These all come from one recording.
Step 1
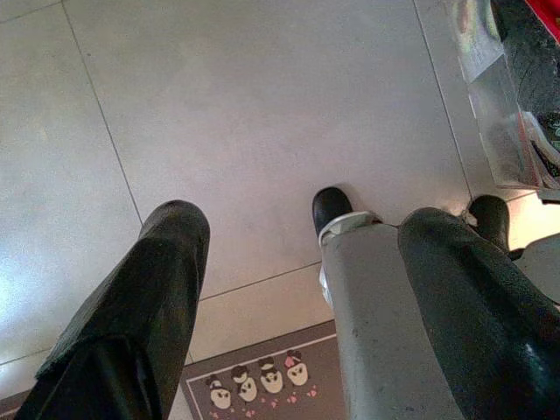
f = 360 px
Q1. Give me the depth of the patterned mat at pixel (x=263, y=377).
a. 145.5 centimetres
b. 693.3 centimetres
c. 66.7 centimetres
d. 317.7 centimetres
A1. c

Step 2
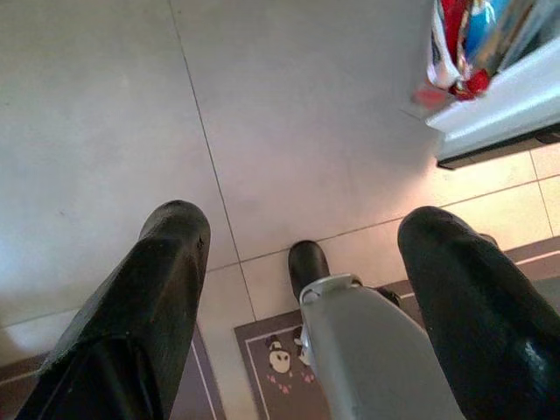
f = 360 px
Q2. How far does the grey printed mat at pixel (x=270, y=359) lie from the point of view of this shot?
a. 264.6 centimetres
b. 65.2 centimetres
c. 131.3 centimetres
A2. b

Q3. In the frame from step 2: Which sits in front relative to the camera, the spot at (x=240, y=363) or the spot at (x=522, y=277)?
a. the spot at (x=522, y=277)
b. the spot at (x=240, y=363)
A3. a

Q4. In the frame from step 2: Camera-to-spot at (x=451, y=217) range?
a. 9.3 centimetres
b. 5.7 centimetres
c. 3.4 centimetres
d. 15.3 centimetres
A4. a

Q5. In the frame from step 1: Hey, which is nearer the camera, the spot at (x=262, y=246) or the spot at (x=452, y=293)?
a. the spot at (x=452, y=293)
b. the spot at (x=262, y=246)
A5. a

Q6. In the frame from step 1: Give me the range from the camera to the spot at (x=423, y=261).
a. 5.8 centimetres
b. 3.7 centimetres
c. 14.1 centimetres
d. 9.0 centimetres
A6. d

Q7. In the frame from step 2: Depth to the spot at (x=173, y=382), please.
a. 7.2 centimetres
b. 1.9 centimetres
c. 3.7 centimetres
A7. a

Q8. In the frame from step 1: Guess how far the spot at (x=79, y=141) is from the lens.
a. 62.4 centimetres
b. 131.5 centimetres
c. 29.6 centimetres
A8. a

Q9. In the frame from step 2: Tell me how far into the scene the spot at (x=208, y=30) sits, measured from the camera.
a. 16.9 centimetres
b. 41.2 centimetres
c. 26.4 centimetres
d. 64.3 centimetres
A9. d

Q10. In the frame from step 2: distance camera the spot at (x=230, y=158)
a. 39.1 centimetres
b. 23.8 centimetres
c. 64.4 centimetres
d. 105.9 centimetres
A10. c

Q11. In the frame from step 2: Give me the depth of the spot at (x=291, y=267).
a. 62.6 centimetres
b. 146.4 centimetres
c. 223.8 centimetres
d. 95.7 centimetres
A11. a

